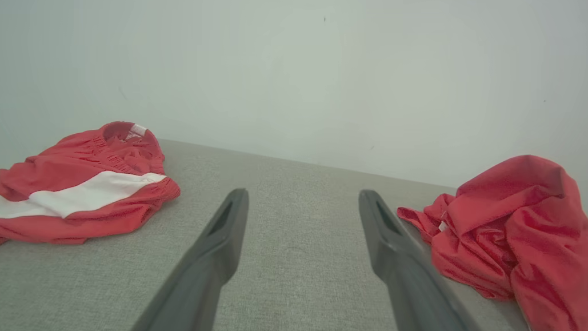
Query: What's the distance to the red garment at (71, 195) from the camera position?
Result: 26.7 cm.
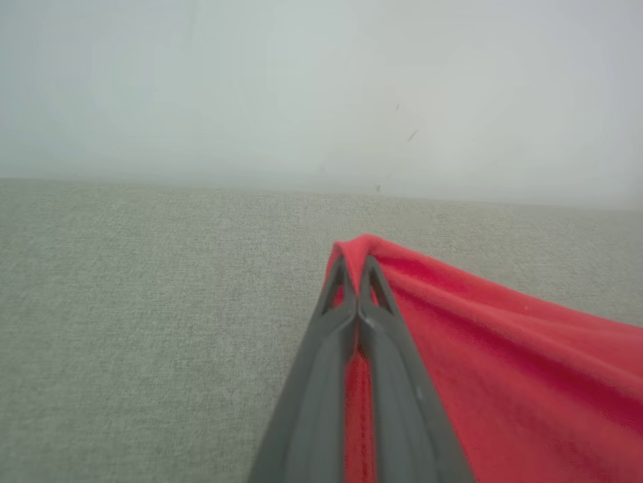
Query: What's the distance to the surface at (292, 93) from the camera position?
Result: 40.4 cm.
